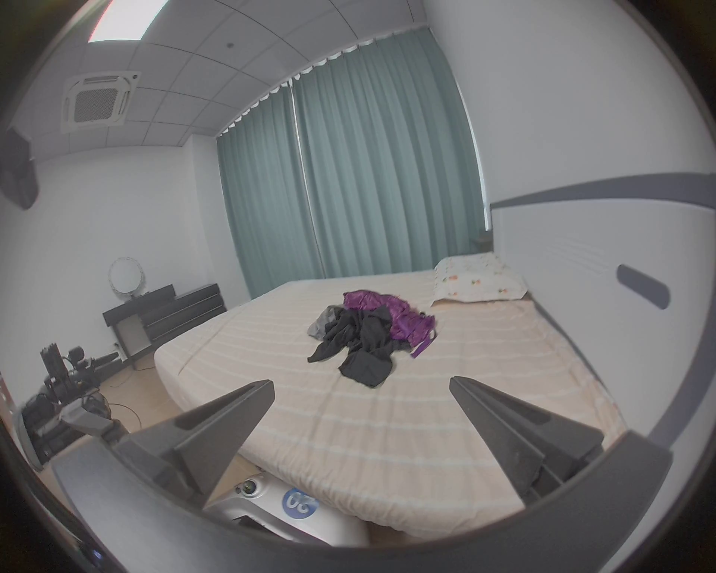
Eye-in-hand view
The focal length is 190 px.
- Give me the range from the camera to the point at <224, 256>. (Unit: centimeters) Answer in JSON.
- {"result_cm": 259.4}
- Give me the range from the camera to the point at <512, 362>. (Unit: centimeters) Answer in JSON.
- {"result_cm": 41.9}
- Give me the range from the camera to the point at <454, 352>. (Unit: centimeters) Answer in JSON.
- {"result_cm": 52.9}
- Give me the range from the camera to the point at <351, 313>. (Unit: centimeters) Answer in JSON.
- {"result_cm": 73.5}
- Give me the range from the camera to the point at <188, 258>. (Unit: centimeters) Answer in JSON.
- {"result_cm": 220.6}
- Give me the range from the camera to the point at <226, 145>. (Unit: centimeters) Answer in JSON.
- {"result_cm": 219.7}
